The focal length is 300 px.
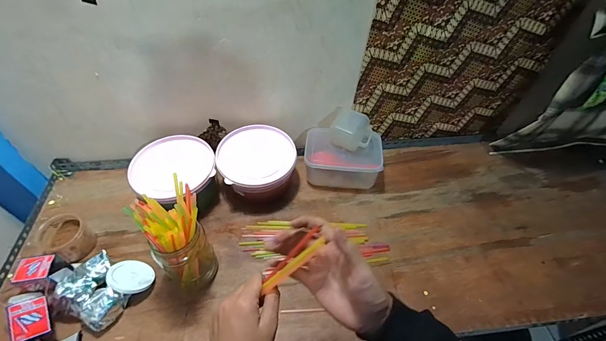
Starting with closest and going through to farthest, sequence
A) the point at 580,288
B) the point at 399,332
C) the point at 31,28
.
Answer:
the point at 399,332, the point at 31,28, the point at 580,288

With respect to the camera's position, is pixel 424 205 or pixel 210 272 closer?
pixel 210 272

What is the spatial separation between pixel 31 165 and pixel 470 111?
1207 millimetres

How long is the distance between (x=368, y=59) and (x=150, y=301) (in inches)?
27.64

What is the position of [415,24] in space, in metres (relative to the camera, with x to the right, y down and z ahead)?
(0.239, -0.311, 0.646)

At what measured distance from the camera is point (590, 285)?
658mm

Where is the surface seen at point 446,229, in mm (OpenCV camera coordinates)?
(345, 142, 728)

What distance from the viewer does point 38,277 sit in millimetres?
590

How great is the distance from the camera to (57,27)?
57.2cm

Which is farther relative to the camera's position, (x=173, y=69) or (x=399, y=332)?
(x=173, y=69)

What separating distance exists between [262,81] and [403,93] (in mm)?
364

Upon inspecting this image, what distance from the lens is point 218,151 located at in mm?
729

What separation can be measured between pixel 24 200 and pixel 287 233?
0.851m

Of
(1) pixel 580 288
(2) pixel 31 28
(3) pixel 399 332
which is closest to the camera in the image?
(3) pixel 399 332

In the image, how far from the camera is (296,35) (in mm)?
632

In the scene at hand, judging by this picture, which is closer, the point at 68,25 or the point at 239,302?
the point at 239,302

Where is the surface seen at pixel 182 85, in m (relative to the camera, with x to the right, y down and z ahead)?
(-0.277, -0.195, 0.699)

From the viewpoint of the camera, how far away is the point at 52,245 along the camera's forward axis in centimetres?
66.2

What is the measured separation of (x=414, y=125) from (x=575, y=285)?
0.512m

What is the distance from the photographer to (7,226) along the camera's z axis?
0.812 meters

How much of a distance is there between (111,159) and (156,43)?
38.4cm

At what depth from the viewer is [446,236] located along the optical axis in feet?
2.348

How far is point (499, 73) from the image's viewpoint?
0.770 m
